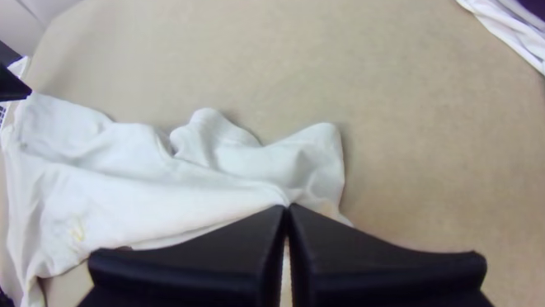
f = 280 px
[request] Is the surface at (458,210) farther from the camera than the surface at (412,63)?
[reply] no
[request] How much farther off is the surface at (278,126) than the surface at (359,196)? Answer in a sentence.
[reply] The offset in depth of the surface at (278,126) relative to the surface at (359,196) is 3.5 centimetres.
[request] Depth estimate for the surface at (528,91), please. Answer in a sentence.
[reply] The surface at (528,91) lies at roughly 15.6 centimetres from the camera.
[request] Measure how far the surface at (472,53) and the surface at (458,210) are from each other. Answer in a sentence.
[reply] The 3D distance between the surface at (472,53) and the surface at (458,210) comes to 13.1 centimetres.
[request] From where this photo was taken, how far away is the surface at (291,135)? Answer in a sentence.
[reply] Seen from the camera, the surface at (291,135) lies at a depth of 19.9 centimetres.
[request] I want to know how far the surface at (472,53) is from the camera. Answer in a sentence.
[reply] From where the picture was taken, the surface at (472,53) is about 18.2 centimetres away.
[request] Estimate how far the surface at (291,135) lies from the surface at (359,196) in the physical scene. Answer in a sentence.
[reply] The estimated distance from the surface at (291,135) to the surface at (359,196) is 6.3 centimetres.
